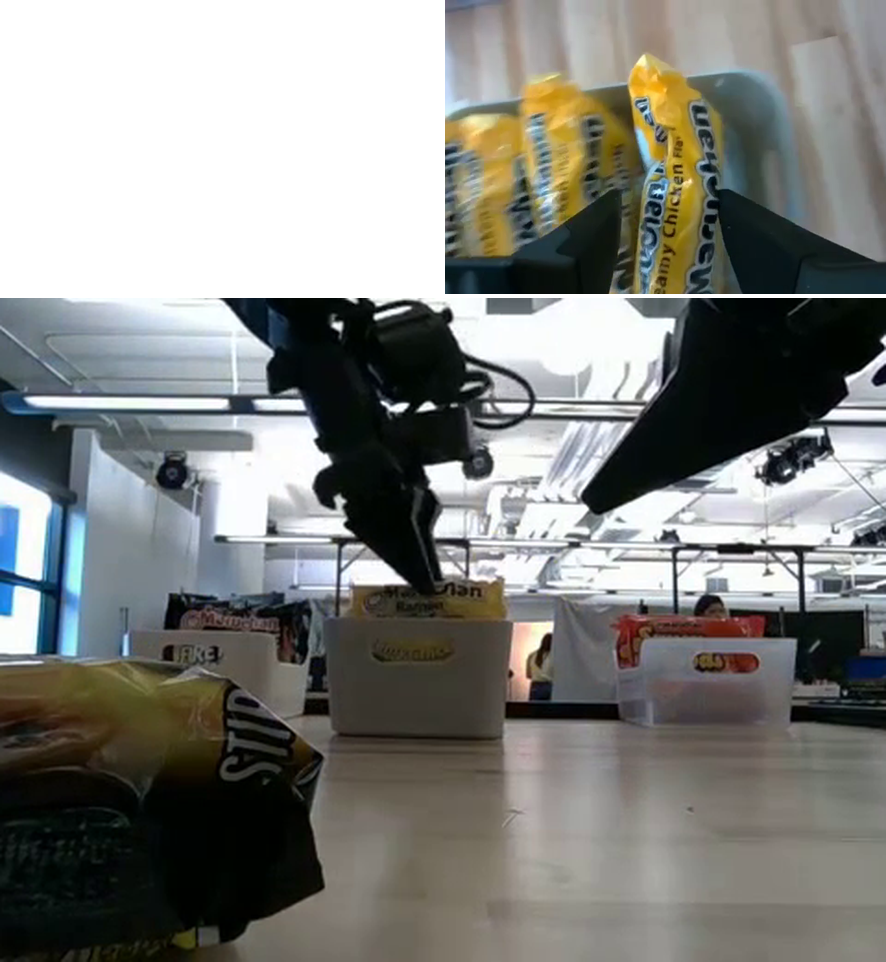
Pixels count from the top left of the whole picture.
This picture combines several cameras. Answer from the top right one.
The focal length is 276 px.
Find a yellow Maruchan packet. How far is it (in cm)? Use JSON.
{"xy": [674, 161], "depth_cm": 10.3}
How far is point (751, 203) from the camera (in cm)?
9.2
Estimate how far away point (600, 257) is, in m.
0.073
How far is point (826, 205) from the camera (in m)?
0.198
